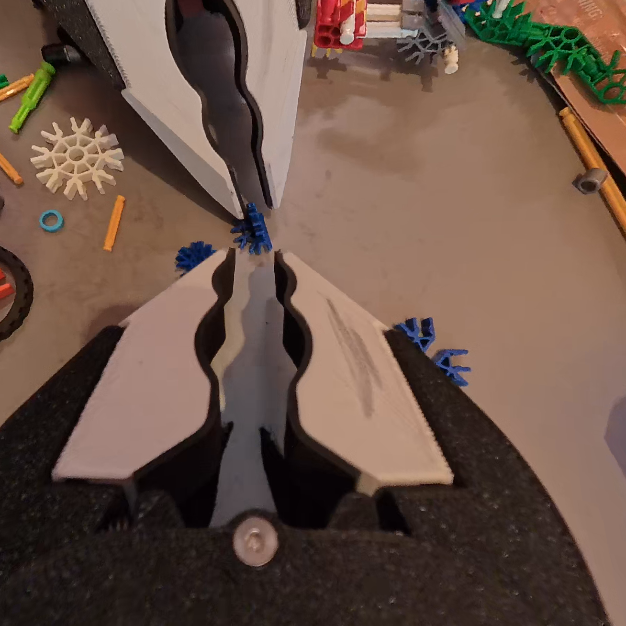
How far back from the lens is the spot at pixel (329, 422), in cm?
Maybe 7.5 cm.
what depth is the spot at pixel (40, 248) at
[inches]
I'd say 5.8 in.
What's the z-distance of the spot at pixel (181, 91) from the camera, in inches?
Looks like 4.8 in.
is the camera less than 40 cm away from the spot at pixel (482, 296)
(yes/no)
yes
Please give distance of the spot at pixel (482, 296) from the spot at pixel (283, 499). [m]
0.127 m or so.
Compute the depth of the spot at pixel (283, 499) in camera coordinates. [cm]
That's 15.3 cm.
